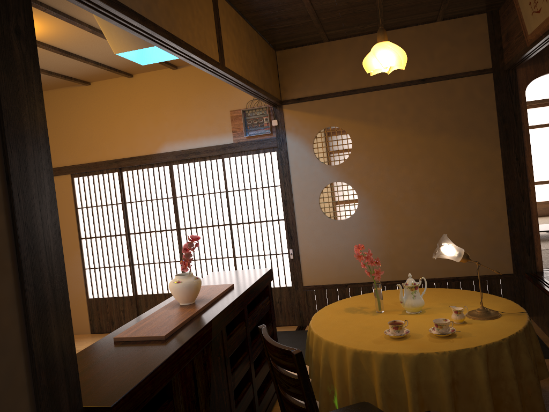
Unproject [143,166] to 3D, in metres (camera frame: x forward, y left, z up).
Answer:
(5.68, 1.56, 0.31)

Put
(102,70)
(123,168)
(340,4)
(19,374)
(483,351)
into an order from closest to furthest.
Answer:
(19,374) → (483,351) → (340,4) → (102,70) → (123,168)

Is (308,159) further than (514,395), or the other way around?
(308,159)

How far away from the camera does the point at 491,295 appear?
323 cm

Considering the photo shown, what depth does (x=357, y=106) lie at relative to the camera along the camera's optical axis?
5.02 metres

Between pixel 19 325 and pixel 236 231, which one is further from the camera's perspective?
pixel 236 231

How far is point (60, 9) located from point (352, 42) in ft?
9.29

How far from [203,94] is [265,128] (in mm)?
829

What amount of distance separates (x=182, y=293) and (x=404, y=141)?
3.12 m

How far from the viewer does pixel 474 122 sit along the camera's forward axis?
4757mm

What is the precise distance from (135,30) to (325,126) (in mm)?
3029

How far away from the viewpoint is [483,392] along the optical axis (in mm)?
2348

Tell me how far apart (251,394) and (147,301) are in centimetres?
314

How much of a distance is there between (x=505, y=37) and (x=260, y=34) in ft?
7.66

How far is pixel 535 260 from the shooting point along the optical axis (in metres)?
4.69

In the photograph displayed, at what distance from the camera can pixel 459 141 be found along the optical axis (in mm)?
4799

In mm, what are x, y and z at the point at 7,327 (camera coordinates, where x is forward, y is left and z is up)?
(1322, 742, -376)

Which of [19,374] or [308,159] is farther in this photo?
[308,159]

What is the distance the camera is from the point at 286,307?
17.5 ft

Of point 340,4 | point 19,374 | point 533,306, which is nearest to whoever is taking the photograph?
point 19,374

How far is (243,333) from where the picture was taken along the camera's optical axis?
2.92m

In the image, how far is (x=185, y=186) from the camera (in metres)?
5.57

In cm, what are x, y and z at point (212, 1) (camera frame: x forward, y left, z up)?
(330, 43, 132)
